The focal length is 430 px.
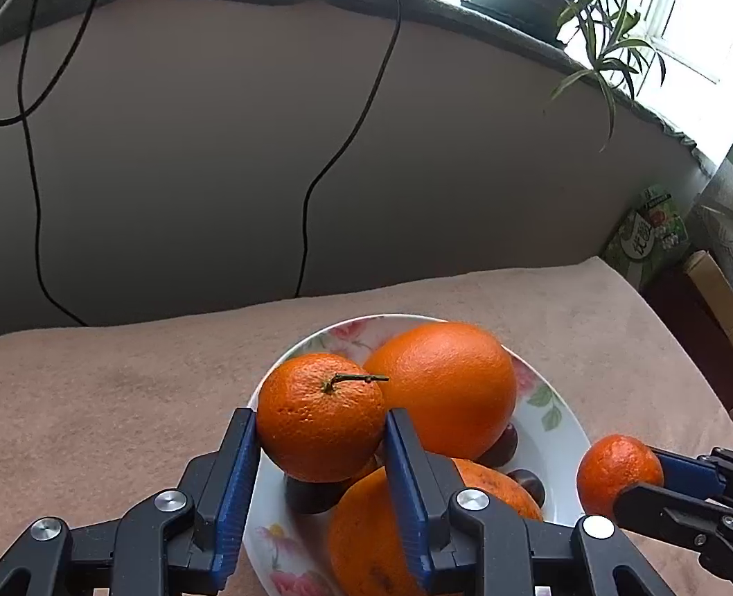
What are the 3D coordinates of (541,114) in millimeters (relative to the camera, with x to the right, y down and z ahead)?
(210, -215, 439)

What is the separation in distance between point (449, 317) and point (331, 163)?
15.0cm

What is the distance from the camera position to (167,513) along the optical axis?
0.069 m

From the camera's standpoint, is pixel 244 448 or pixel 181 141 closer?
pixel 244 448

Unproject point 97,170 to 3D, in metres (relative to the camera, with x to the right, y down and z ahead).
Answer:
(-0.192, -0.095, 0.254)

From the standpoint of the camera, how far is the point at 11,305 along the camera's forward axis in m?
0.277

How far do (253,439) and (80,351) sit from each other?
0.138 m

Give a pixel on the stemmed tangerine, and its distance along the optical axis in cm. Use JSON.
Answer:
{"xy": [320, 425], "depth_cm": 10.1}

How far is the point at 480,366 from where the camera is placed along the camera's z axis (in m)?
0.164

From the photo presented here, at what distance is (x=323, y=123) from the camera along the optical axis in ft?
1.065

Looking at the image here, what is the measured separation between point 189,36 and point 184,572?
0.963 feet

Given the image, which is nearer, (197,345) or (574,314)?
(197,345)

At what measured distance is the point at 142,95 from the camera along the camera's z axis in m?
0.238

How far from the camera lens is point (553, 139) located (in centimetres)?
47.9

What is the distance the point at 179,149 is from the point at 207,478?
268mm

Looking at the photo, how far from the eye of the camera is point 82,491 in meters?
0.133

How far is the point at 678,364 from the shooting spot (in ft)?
1.132

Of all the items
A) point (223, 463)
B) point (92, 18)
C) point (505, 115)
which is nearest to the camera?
point (223, 463)
